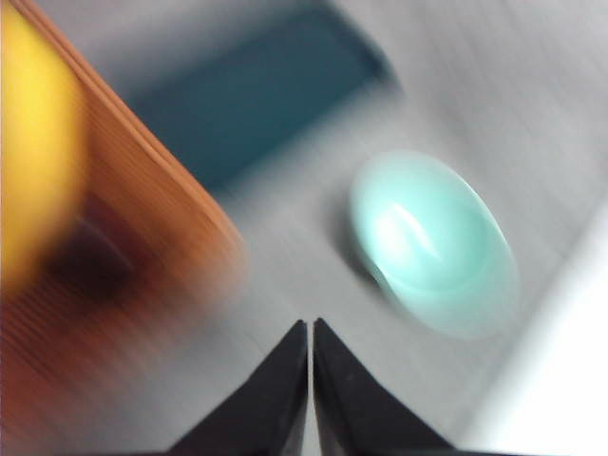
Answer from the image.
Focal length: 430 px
Need the closer of point 464,268 and point 332,101 to the camera. Answer: point 464,268
Need the closer of point 244,360 and point 479,128 to the camera. Answer: point 244,360
How far into the scene is point 243,96, counting from the camera? Answer: 18.7 inches
What distance is point 415,199 from the camera at? Answer: 18.0 inches
What's the depth of point 233,162 in this frame? Answer: 17.1 inches
how far is point 332,101 from point 479,128 in real life Answer: 7.2 inches
What's the distance between point 243,96 and point 244,360? Answer: 11.1 inches
